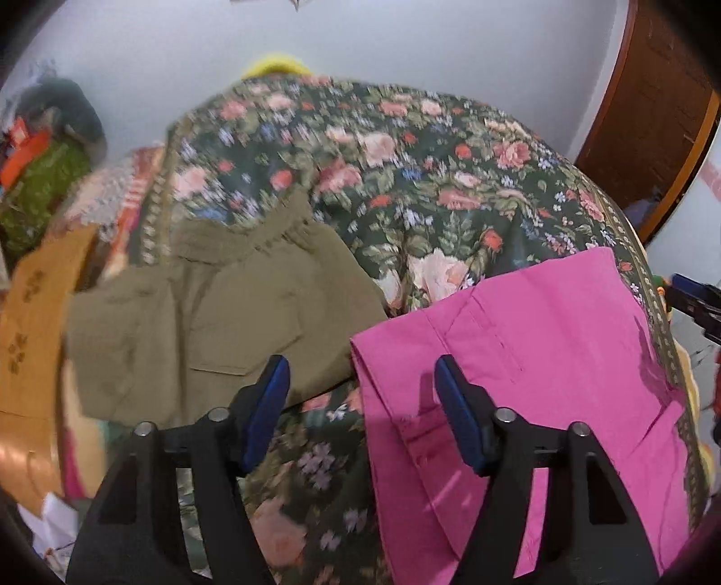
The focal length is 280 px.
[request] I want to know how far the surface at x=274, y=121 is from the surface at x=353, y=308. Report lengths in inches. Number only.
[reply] 12.0
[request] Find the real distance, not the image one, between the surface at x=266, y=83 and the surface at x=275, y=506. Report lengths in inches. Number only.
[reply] 22.0
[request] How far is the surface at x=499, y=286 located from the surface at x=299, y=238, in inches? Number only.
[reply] 6.7
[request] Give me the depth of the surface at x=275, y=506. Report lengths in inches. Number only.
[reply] 4.9
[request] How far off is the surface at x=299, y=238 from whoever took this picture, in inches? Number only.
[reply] 9.5
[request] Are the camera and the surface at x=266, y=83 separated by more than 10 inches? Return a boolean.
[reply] True
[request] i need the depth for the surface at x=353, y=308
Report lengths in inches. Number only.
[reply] 7.2
